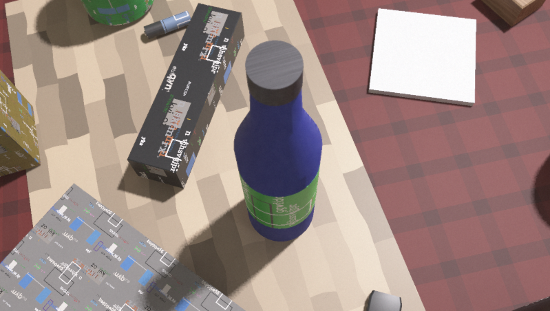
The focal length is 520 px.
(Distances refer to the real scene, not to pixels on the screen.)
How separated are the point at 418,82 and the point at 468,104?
53mm

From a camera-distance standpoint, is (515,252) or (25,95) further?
(25,95)

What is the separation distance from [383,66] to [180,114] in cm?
21.2

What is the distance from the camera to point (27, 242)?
0.444m

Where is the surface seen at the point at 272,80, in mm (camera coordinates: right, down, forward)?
(-1, -38, 265)

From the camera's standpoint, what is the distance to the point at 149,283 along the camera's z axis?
16.83 inches

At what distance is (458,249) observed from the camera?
0.461 meters

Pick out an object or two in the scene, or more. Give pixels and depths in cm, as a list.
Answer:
- battery (167, 25): 55.4 cm
- tile (424, 57): 53.8 cm
- box (188, 96): 48.6 cm
- bottle (277, 144): 31.5 cm

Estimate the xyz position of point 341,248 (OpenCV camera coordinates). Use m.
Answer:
(0.058, 0.082, 0.462)

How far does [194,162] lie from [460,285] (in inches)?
10.34

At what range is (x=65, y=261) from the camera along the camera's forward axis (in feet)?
1.433

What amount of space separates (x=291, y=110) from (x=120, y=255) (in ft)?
0.756

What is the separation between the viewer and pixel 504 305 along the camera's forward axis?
0.441 metres

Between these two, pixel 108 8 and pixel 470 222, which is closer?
pixel 470 222

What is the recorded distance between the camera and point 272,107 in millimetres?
281

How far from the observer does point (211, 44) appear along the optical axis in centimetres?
51.0

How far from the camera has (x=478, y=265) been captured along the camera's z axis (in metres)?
0.455

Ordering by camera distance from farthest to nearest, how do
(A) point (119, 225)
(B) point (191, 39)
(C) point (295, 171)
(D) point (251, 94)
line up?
(B) point (191, 39) → (A) point (119, 225) → (C) point (295, 171) → (D) point (251, 94)
